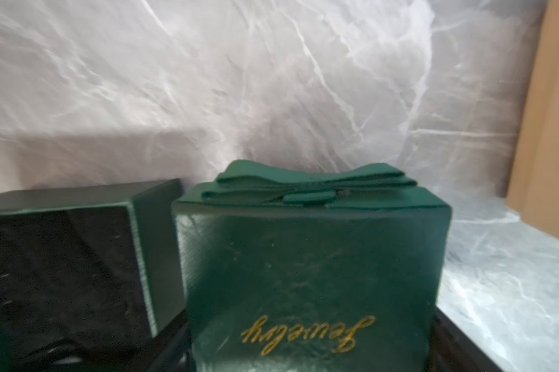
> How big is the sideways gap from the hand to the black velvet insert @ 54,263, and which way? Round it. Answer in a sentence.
Relative to the jaws, the side-to-side position of the black velvet insert @ 54,263 is 11 centimetres left.
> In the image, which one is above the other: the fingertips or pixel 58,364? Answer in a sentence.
In the image, the fingertips are above pixel 58,364.
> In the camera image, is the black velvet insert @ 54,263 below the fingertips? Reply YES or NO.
NO.
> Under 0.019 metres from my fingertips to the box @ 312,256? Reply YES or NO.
NO
